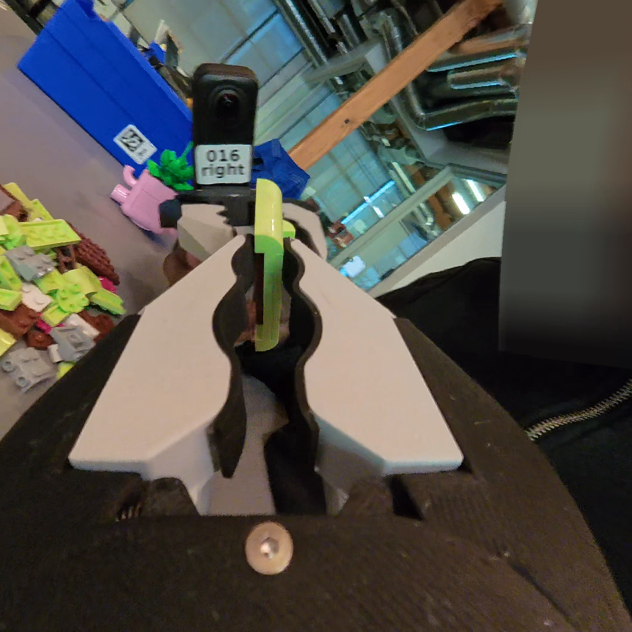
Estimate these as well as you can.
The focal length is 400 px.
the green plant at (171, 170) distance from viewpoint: 34.7 centimeters
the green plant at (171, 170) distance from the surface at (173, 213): 17.4 centimeters
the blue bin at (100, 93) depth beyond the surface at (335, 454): 32.9 centimeters
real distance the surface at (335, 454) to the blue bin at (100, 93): 49.7 centimeters
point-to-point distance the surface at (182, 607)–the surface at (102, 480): 2.4 centimeters
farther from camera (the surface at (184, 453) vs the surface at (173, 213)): the surface at (173, 213)
